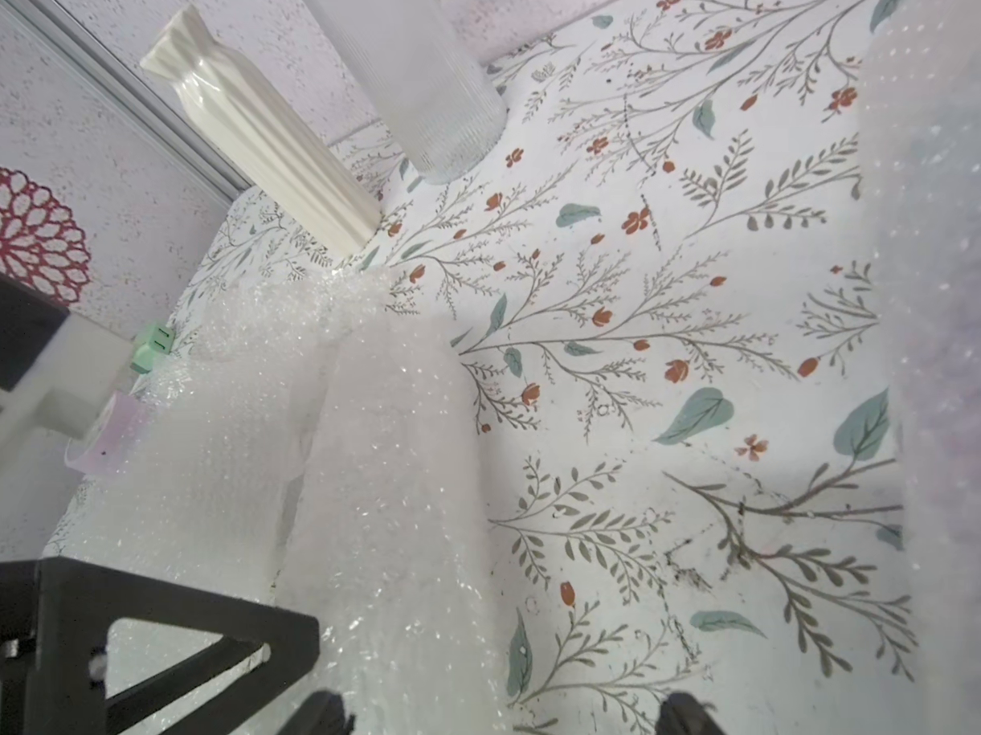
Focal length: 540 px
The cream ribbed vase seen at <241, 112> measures 5.7 centimetres across.
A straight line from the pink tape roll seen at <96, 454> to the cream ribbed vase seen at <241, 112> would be 35.6 centimetres long.
